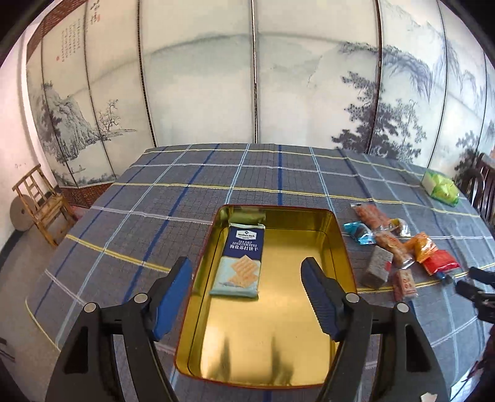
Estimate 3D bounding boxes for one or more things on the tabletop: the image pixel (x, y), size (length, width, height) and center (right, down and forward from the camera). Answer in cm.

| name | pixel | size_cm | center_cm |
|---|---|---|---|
| grey box | [376, 274] | [6.0, 3.8, 2.5] | [19.2, 9.7, 22.2] |

